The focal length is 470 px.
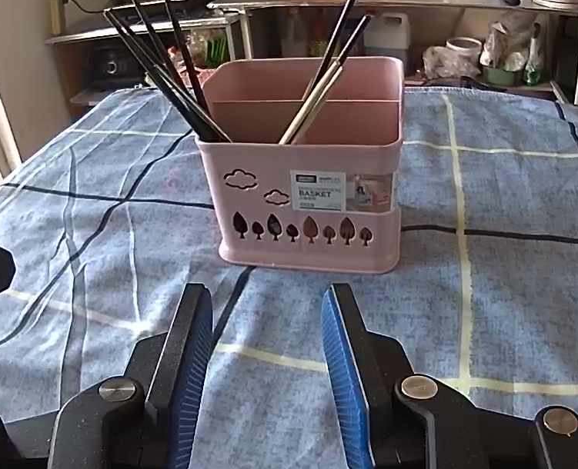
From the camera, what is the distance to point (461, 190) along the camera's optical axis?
43.6 centimetres

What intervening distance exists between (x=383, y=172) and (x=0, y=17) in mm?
1505

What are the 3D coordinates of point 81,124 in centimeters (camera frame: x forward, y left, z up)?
(66.6, 31.8, 16.4)

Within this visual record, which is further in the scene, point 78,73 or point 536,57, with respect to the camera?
point 78,73

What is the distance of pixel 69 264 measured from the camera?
40.0cm

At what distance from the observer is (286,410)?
27.7 cm

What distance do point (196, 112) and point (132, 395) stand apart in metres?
0.279

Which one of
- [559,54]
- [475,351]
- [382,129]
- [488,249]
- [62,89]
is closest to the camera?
[475,351]

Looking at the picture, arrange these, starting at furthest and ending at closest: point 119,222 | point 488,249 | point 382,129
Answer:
point 119,222, point 488,249, point 382,129

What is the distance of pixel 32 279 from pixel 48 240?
0.058 metres

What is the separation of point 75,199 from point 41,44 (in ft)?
4.245

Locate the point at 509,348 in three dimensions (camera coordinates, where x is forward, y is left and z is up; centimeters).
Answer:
(28.8, -14.7, -8.0)

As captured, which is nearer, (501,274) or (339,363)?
(339,363)

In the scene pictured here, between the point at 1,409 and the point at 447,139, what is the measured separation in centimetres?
51.7

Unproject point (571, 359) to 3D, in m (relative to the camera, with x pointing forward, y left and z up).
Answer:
(0.270, -0.189, -0.088)

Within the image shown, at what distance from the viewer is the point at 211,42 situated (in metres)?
1.421

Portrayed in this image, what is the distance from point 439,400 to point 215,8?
56.35 inches

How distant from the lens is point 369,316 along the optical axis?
1.092 ft

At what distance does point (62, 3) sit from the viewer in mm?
1424

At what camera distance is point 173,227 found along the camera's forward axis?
1.432ft

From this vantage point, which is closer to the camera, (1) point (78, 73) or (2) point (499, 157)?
(2) point (499, 157)

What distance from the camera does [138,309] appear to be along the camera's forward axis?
35.3cm

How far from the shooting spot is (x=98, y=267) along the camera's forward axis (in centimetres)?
39.2
